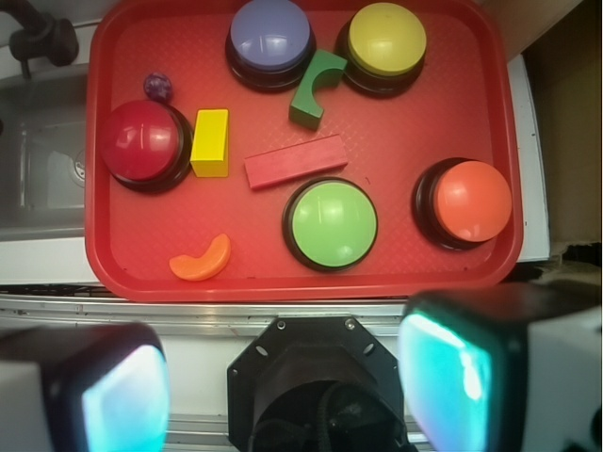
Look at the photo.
Camera-to-red-domed button at x=142, y=143 range? Answer: Its depth is about 10.5 inches.
Between the red-domed button at x=142, y=143 and the red tray at x=471, y=94, how far is it? Answer: Somewhere around 12.9 inches.
What is the distance between the camera and the yellow-domed button at x=386, y=45? Answer: Estimated at 10.7 inches.
Camera distance of the spot at pixel x=57, y=96? Answer: 12.1 inches.
What's the spatial distance between the tiny shiny purple ball at x=157, y=87 and the spot at pixel x=57, y=96? Answer: I'd say 5.0 inches.
Tell me how far into the scene the tiny shiny purple ball at x=157, y=87 sits, measured from the camera. Answer: Depth: 11.1 inches.
What distance separates the spot at pixel x=240, y=121 from the purple button at x=271, y=40? Answer: Around 3.1 inches, point to point.
